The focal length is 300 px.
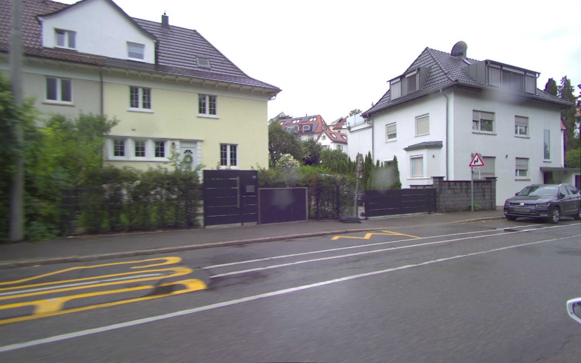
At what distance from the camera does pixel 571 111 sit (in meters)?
69.1

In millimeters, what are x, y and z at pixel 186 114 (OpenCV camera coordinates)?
(-6198, -3879, 17452)

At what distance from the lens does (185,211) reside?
30.8ft

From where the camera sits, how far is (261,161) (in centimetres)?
1955

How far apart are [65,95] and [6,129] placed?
12.8m

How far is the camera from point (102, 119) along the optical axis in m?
14.4

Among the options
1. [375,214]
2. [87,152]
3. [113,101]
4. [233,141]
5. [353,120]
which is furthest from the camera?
[353,120]

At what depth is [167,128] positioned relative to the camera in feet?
55.7

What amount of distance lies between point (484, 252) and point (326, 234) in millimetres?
4076

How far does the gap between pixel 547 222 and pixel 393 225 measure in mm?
6868

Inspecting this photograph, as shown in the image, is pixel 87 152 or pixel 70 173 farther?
pixel 87 152

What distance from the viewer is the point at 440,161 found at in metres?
19.5

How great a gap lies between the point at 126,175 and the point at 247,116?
38.0 feet

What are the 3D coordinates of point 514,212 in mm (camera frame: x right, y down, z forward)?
(9775, 1214, 13154)

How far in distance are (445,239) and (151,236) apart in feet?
26.1

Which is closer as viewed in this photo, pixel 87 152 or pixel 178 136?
pixel 87 152

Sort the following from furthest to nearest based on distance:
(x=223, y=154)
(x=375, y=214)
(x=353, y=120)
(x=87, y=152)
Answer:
(x=353, y=120) > (x=223, y=154) > (x=375, y=214) > (x=87, y=152)

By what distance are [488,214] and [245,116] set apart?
14431mm

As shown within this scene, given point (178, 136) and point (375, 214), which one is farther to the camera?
point (178, 136)

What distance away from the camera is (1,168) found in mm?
6555

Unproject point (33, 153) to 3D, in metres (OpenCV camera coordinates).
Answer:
(-6.57, -0.72, 7.54)

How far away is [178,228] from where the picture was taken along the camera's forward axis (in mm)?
8930

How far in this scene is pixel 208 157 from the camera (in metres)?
18.0
